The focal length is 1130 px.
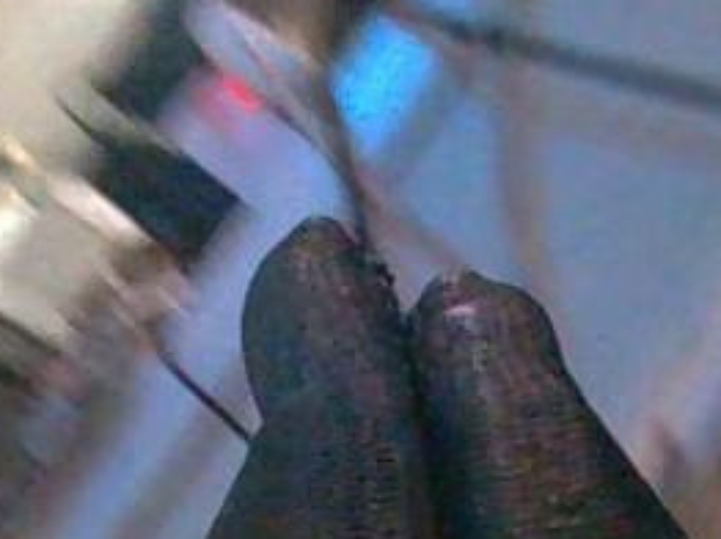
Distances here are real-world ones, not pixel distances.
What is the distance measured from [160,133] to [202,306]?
0.339ft

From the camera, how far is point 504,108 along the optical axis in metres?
0.463

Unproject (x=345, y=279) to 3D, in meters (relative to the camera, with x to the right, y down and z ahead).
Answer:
(-0.001, 0.001, 0.092)

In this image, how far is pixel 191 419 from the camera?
1.586 feet

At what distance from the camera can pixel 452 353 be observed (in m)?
0.082

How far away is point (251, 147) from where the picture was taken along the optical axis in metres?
0.519

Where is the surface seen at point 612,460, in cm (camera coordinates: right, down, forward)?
(1.6, 1.2, 7.1)

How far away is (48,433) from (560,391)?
0.401 metres

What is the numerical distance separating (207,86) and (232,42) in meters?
0.043

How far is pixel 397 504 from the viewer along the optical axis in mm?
66

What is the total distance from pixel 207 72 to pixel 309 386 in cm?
45.8

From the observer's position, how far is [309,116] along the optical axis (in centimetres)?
46.1

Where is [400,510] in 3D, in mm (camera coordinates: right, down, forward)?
(2, 14, 66)

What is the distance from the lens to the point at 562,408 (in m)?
0.075

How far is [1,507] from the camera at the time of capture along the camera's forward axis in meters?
0.454

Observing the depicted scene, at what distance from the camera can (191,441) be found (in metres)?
0.485

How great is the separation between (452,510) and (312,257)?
33mm
